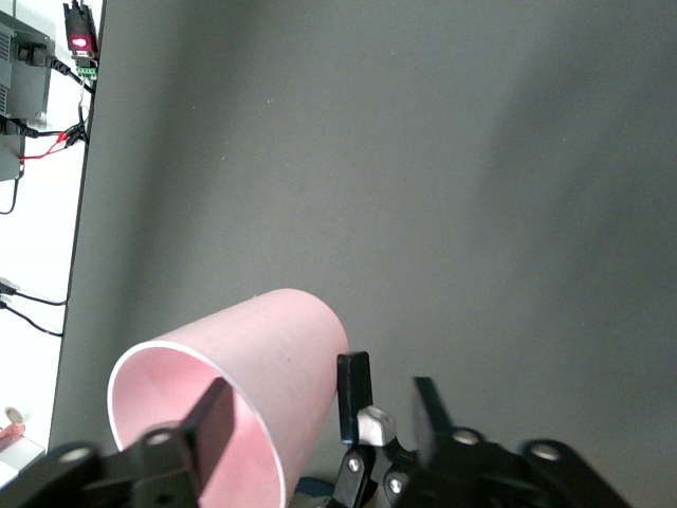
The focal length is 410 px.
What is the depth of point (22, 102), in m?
0.55
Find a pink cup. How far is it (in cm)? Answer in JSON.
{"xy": [273, 344], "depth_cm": 15.8}
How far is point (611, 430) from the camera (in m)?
0.56
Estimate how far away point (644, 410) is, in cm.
53.6
